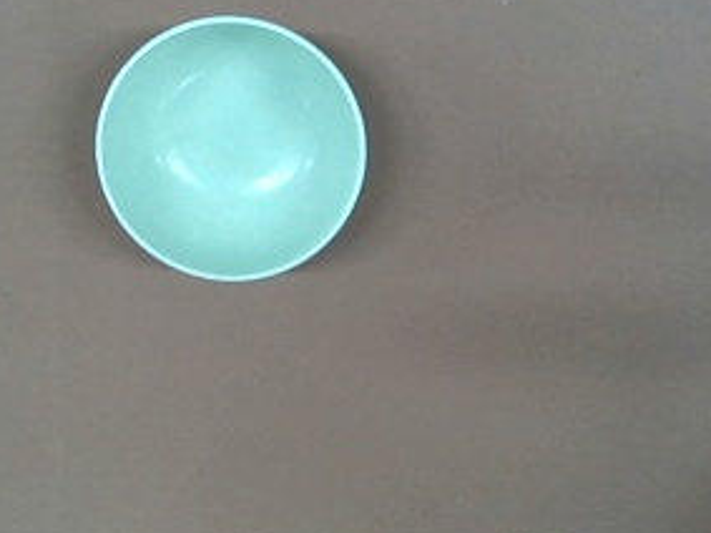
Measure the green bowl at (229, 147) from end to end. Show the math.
Physical size ≈ 13.8 cm
Edges: (135, 52), (327, 244)
Size in the image = √((327 - 135)² + (244 - 52)²) = 272 px
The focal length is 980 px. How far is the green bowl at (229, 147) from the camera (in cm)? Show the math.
Depth = focal length · physical size / size in the image = 980 · 13.8 / 272 = 49.7 cm
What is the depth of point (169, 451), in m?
0.592
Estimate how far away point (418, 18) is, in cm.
52.7
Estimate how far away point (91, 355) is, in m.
0.576
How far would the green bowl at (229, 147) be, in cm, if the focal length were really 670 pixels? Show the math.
Depth = focal length · physical size / size in the image = 670 · 13.8 / 272 = 34.0 cm
